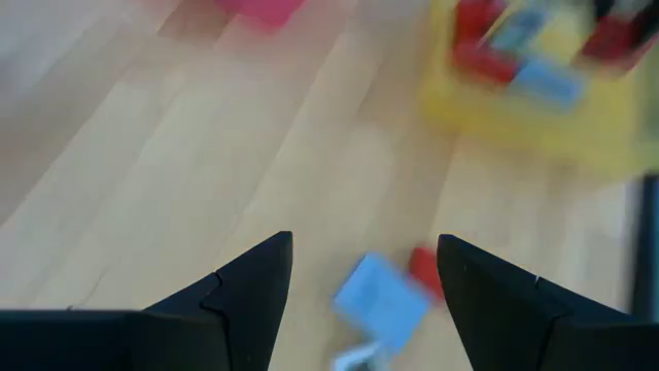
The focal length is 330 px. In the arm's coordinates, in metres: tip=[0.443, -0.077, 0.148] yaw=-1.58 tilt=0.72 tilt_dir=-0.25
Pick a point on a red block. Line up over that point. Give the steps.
Red block: pixel (424, 270)
Where the gripper would land: (306, 282)
Error right in the picture ≈ 0.094 m
Error up in the picture ≈ 0.010 m
Picture right, in the arm's axes = (cos(yaw), sin(yaw)) = (cos(-1.58), sin(-1.58)) = (-0.009, -1.000)
Picture up, in the arm's axes = (-sin(yaw), cos(yaw)) = (1.000, -0.009)
Move = error right × picture right + error up × picture up = 0.094 × (-0.009, -1.000) + 0.010 × (1.000, -0.009) = (0.009, -0.094) m
Goal = tip + move = (0.443, -0.077) + (0.009, -0.094) = (0.452, -0.171) m
Distance to move = √(0.009² + (-0.094)²) = 0.094 m
Lined up before moving (within 0.02 m)? 0.094 ≥ 0.02, so no
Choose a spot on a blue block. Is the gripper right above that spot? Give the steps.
Blue block: pixel (380, 302)
Where the gripper would land: (306, 282)
Error right in the picture ≈ 0.048 m
Error up in the picture ≈ -0.015 m
Picture right, in the arm's axes = (cos(yaw), sin(yaw)) = (cos(-1.58), sin(-1.58)) = (-0.009, -1.000)
Picture up, in the arm's axes = (-sin(yaw), cos(yaw)) = (1.000, -0.009)
Move = error right × picture right + error up × picture up = 0.048 × (-0.009, -1.000) + (-0.015) × (1.000, -0.009) = (-0.015, -0.048) m
Goal = tip + move = (0.443, -0.077) + (-0.015, -0.048) = (0.428, -0.125) m
Distance to move = √((-0.015)² + (-0.048)²) = 0.050 m
Lined up (within 0.02 m)? 0.050 ≥ 0.02, so no
